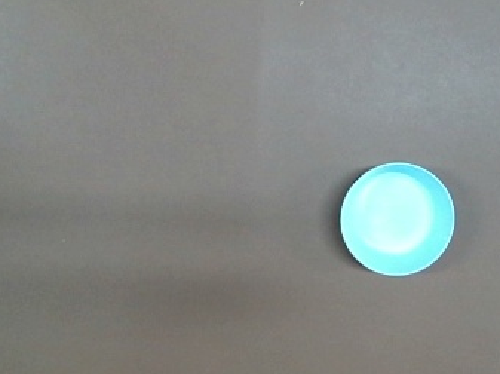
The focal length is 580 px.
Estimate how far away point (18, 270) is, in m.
0.66
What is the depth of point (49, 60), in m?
0.63
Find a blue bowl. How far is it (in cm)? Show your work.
Location: (396, 207)
Endpoints: (357, 259), (437, 178)
Apparent span = sqrt((437 - 357)^2 + (259 - 178)^2) = 114 px
Real span ≈ 12.3 cm
Distance from the camera = focal length * real span / apparent span = 580 * 12.3 / 114 = 62.6 cm
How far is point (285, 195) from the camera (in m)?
0.65
